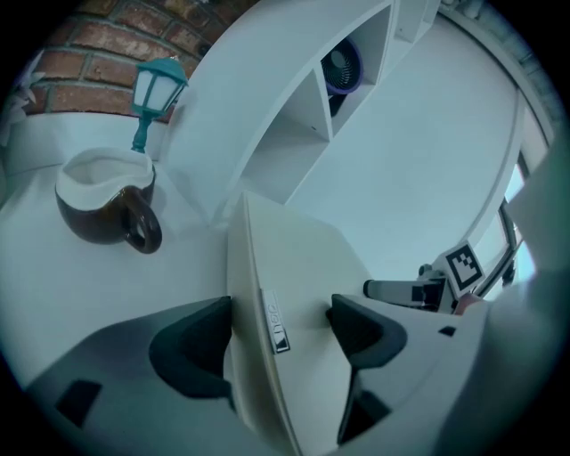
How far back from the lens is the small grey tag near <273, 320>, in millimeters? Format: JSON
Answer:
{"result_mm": 63}
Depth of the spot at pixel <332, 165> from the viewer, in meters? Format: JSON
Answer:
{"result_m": 0.493}
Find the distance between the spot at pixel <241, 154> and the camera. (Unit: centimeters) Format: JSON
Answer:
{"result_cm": 13.8}
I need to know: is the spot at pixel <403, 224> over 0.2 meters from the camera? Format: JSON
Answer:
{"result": true}
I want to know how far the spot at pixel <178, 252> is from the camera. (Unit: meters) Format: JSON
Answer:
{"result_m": 0.136}
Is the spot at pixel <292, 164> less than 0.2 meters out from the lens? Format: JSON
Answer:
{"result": false}
